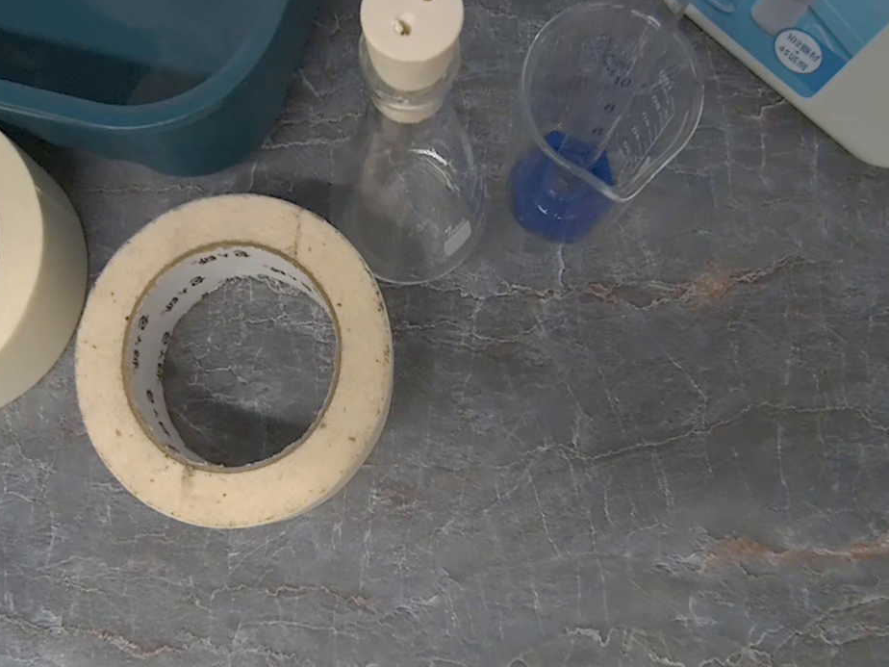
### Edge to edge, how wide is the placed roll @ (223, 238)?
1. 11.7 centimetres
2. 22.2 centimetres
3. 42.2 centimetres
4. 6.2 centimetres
1.

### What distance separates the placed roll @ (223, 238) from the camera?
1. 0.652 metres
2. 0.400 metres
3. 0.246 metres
3.

